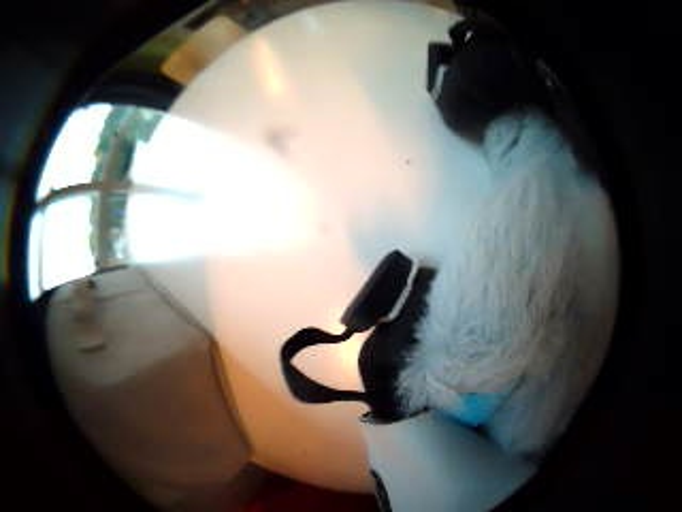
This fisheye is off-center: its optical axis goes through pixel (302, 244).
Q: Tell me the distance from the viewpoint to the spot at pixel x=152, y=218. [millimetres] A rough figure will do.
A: 225
